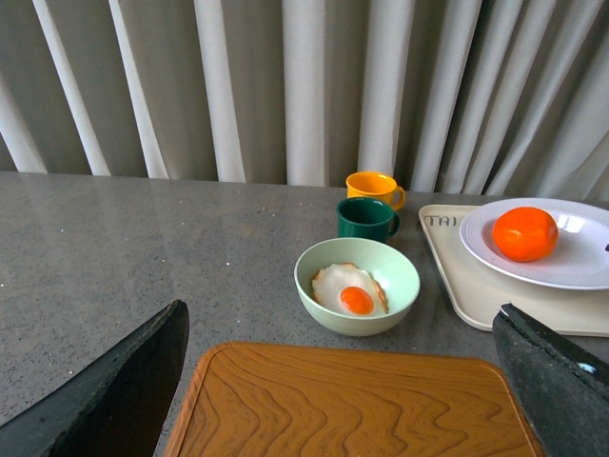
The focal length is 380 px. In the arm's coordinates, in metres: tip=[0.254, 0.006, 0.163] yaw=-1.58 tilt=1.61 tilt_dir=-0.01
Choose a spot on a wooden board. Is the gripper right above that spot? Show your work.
Wooden board: pixel (353, 406)
Going straight down, the gripper lands: below the picture
Error right in the picture ≈ 0.039 m
Error up in the picture ≈ 0.132 m
Picture right, in the arm's axes = (cos(yaw), sin(yaw)) = (cos(-1.58), sin(-1.58)) = (-0.009, -1.000)
Picture up, in the arm's axes = (-sin(yaw), cos(yaw)) = (1.000, -0.009)
Move = error right × picture right + error up × picture up = 0.039 × (-0.009, -1.000) + 0.132 × (1.000, -0.009) = (0.132, -0.040) m
Goal = tip + move = (0.254, 0.006) + (0.132, -0.040) = (0.386, -0.034) m
Distance to move = √(0.132² + (-0.040)²) = 0.138 m
Lined up (within 0.02 m)? 0.138 ≥ 0.02, so no
